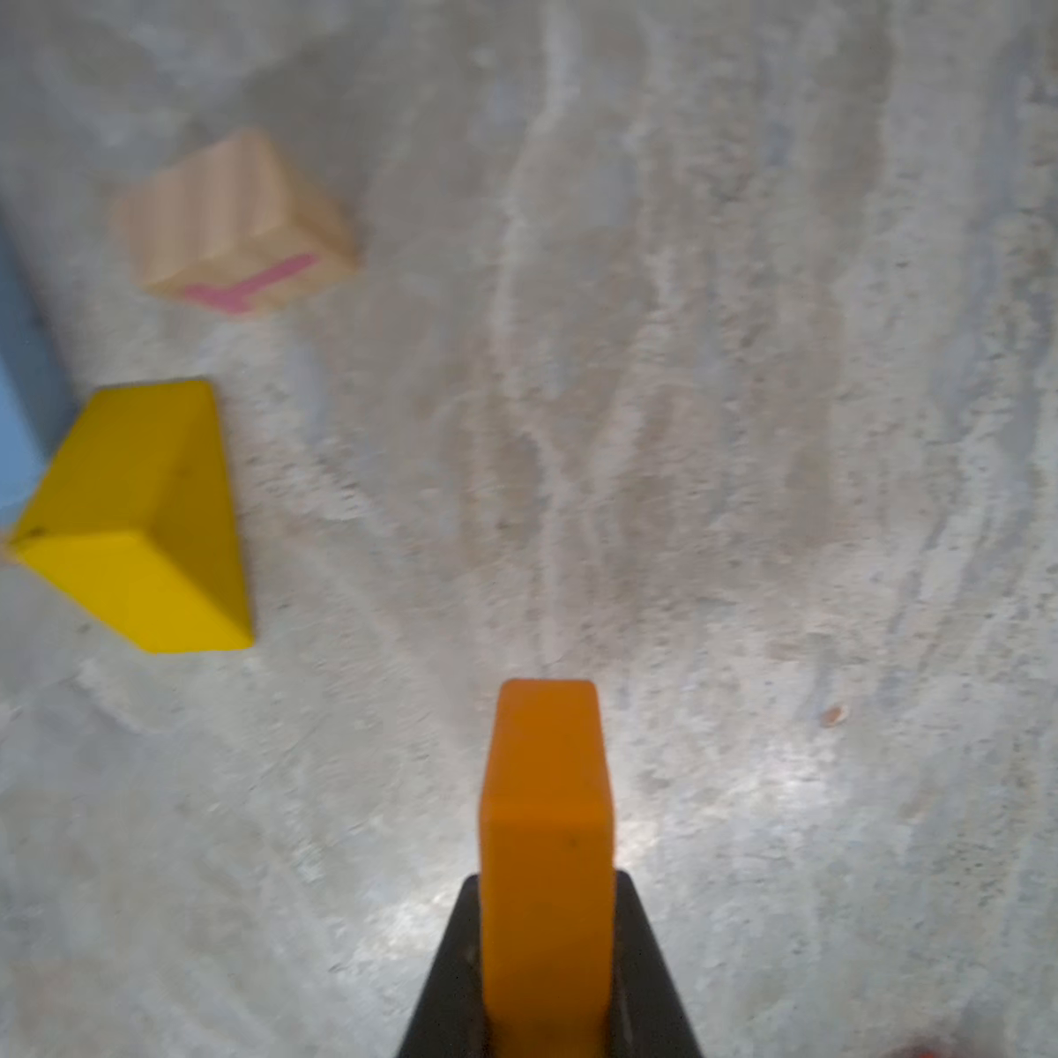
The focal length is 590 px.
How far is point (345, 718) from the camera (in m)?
0.146
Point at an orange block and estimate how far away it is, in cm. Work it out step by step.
Pixel: (547, 846)
Edges: (480, 868), (613, 868)
Apparent size = 613 - 480 = 133 px
Real size ~ 1.4 cm
Depth = focal length * real size / apparent size = 590 * 1.4 / 133 = 6.2 cm
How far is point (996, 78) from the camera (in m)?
0.110
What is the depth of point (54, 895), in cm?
16.3
